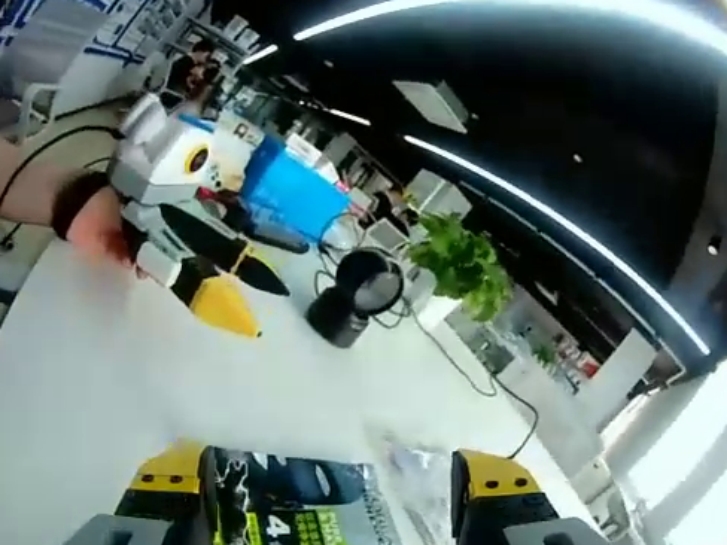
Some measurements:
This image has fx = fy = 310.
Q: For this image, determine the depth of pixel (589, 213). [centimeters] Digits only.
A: 299.9
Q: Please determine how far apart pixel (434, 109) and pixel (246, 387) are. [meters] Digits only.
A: 4.380
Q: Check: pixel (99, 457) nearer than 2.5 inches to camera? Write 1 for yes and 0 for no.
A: 0
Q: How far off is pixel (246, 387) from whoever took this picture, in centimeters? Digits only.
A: 24.1
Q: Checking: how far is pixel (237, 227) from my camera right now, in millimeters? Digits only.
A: 466
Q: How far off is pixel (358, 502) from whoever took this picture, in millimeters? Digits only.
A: 193
